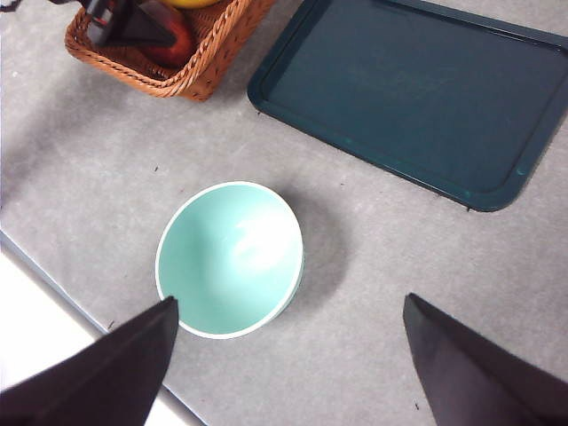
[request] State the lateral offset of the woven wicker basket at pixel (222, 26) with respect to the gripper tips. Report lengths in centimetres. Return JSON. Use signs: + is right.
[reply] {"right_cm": -6.4}
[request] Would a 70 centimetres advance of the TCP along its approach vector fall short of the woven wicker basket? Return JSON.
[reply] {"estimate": false}
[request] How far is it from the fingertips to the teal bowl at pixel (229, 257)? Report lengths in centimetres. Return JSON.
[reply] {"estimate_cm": 24.5}
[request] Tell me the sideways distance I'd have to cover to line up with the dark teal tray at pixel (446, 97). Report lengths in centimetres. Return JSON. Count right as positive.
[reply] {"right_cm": 13.4}
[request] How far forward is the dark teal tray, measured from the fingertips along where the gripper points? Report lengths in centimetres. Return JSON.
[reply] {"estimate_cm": 25.4}
